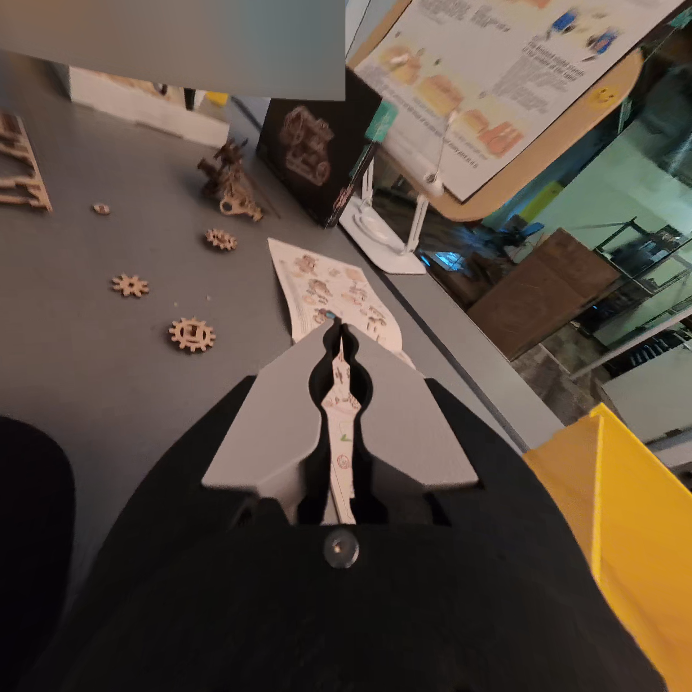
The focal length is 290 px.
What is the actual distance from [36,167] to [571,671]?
1.192 ft

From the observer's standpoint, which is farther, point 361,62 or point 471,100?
point 361,62

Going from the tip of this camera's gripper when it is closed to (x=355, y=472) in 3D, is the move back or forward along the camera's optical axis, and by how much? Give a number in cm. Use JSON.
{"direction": "forward", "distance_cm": 4.1}

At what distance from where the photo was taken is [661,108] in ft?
14.137

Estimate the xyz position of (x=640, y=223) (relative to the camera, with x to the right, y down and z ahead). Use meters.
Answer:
(4.865, -2.014, 4.794)

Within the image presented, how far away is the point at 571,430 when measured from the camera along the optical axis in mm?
274

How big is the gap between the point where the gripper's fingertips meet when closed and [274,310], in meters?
0.136

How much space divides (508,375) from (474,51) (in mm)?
441

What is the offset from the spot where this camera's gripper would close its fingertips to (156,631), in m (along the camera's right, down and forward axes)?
(-0.025, 0.054, -0.112)

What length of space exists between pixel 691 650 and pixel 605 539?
0.089 meters

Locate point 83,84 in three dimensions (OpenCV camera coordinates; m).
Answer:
(-0.272, -0.271, 0.301)

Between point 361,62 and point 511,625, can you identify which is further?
point 361,62

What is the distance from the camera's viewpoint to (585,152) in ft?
16.310

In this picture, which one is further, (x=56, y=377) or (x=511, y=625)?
(x=56, y=377)

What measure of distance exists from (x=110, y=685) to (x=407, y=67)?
0.576 m

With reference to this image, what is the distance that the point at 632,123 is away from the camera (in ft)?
15.128

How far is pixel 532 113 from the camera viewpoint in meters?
0.332

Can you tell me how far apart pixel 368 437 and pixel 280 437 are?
0.075 ft

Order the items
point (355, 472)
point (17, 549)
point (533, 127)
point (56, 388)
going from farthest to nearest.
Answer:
point (533, 127) > point (355, 472) > point (56, 388) > point (17, 549)

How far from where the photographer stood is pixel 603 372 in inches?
167.11

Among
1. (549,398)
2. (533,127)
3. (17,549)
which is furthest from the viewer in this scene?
(549,398)

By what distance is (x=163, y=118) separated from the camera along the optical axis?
359mm

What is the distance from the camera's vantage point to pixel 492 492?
0.062 m

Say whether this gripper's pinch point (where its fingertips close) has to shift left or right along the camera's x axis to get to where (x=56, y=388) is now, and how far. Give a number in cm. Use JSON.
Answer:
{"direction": "left", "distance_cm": 14.5}

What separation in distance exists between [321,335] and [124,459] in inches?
4.70

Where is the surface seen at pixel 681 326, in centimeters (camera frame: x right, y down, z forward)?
(425.0, -24.5, 368.3)

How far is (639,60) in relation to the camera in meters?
0.297
